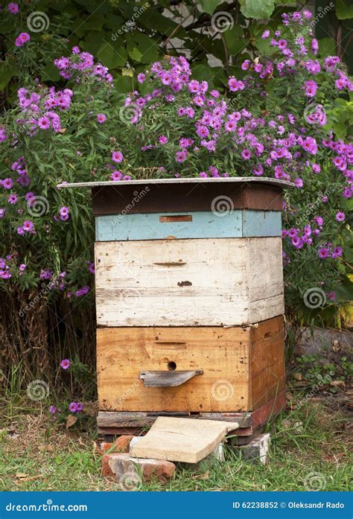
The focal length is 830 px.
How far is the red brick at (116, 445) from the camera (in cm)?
344.3
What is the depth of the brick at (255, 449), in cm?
344.1
